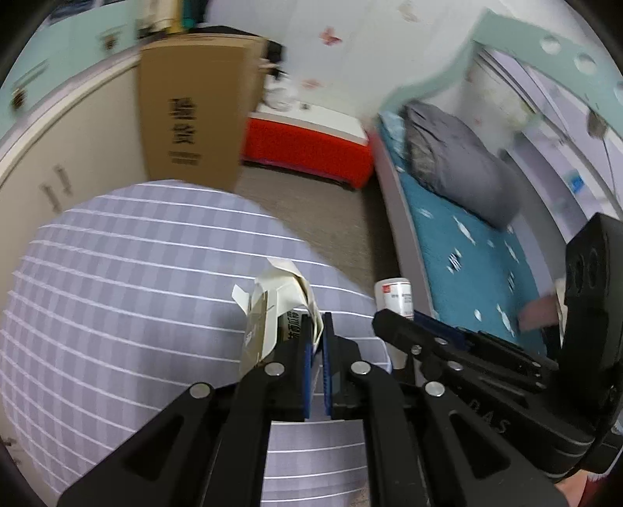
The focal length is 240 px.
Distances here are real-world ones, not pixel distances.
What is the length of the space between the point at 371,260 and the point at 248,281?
109.9 cm

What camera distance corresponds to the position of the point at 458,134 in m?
1.14

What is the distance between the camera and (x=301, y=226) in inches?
49.95

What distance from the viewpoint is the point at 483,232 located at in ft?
3.69

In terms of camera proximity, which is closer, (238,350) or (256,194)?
(238,350)

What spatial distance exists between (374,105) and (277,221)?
145.0cm

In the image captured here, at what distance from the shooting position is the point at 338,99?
128.7 centimetres

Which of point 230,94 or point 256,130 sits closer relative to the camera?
point 230,94

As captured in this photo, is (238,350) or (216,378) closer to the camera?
(216,378)

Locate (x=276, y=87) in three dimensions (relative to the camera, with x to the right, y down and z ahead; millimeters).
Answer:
(-198, -921, 1028)

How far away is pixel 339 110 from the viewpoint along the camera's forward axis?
1355 mm

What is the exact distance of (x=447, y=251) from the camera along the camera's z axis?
0.90 m

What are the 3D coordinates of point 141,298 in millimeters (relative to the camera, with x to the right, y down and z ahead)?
(-199, 43, 223)

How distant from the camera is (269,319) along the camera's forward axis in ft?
0.41

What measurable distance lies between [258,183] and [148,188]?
1.09 m

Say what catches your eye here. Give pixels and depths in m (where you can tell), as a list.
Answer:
- teal sheet [467, 250]: 0.966 m
- cream cabinets [58, 164]
- flattened white medicine carton [273, 308]: 0.129 m
- lilac striped cloth [117, 293]: 0.213 m
- tall cardboard box [195, 109]: 0.686 m

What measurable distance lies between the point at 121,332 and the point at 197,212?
0.623 ft

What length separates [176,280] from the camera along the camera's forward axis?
0.25 metres
